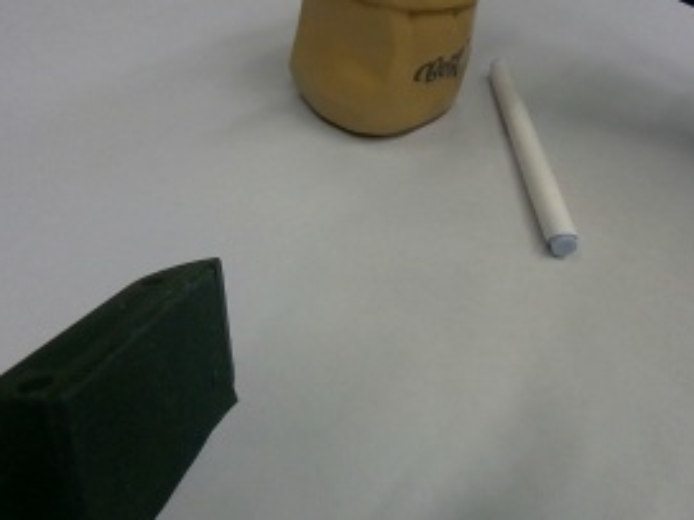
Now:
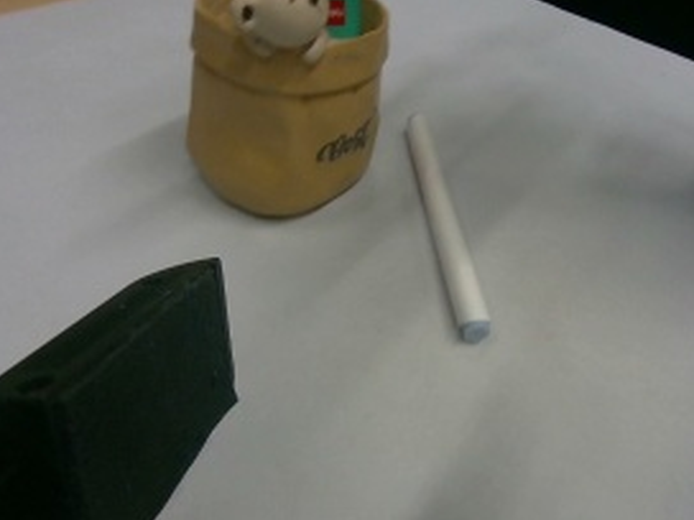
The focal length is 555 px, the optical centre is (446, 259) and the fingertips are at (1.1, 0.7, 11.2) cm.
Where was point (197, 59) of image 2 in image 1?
out of view
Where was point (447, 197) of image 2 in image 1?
[532, 129]
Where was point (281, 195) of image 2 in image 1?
[379, 111]
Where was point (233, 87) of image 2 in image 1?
out of view
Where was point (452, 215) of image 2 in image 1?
[537, 143]
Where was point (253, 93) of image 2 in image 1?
[365, 4]
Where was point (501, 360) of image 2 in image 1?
[586, 280]
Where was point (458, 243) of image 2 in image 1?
[543, 167]
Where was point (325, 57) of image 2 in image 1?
out of view
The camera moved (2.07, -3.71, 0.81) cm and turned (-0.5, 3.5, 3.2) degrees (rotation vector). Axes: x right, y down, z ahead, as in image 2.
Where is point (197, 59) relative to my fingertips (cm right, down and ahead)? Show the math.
In image 1: out of view, so can't triangulate
Depth by eye ~ 21.0 cm
Right of the camera = (x - centre x) * depth / focal length = (197 - 446) * 21.0 / 555 = -9.4 cm
Down from the camera = (y - centre y) * depth / focal length = (59 - 259) * 21.0 / 555 = -7.6 cm
Offset = (right, down, depth) - fingertips = (-9.4, -7.6, 21.0) - (1.1, 0.7, 11.2) = (-10.5, -8.3, 9.8) cm
If I closed now, would that point be between the fingertips? no
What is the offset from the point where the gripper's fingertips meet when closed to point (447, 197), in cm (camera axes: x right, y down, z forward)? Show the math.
In image 1: (532, 129)
Lens distortion: small
Without the rotation = (532, 129) rotated by (0.5, -3.5, -3.2) degrees = (490, 121)
Shift in y = 121 - 197 = -76 px
Pixels from centre = 121 - 259 = -138 px
Depth = (focal length * move down - pixels from centre * move ahead) / shift = (555 * (-3.71) - (-138) * 0.81) / (-76) = (-2059.05 - (-111.78)) / (-76) = -1947.27 / (-76) = 25.6 cm
Right of the camera = (x - centre x) * depth / focal length = (447 - 446) * 25.6 / 555 = 0.0 cm
Down from the camera = (y - centre y) * depth / focal length = (197 - 259) * 25.6 / 555 = -2.9 cm
Offset = (right, down, depth) - fingertips = (0.0, -2.9, 25.6) - (1.1, 0.7, 11.2) = (-1.1, -3.6, 14.4) cm
If I closed now, would that point be between the fingertips? no
